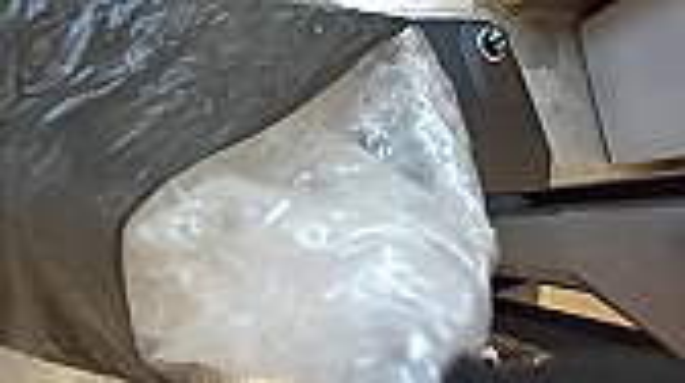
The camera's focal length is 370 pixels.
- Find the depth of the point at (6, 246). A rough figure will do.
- Depth: 18 centimeters.
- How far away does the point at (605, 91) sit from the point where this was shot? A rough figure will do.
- The point at (605, 91) sits about 104 centimeters away.
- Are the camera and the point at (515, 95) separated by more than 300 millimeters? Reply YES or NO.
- YES
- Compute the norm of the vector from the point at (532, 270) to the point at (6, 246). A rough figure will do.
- It's about 25 centimeters.
